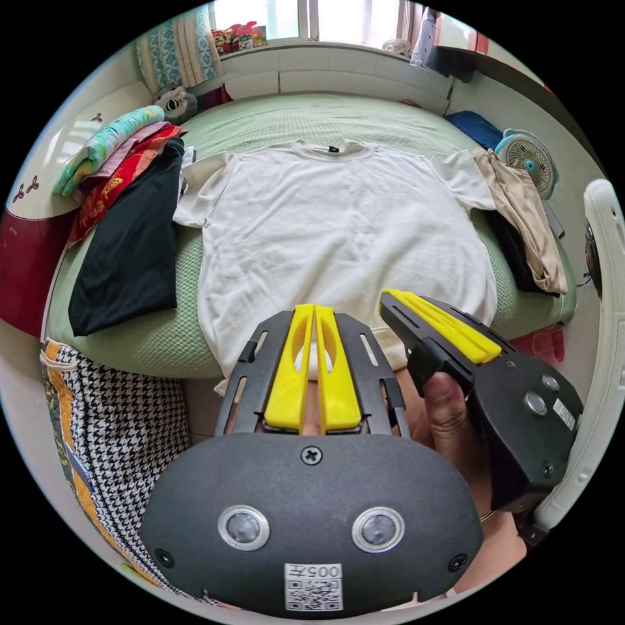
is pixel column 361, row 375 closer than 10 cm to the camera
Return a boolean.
true
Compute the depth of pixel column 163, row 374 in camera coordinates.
approx. 24.7 cm
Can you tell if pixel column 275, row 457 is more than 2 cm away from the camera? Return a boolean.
true
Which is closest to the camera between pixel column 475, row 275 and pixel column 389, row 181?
pixel column 475, row 275
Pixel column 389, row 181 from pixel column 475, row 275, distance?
approx. 23.6 cm
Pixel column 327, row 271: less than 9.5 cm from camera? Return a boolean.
false
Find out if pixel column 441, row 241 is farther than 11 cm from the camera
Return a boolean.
true
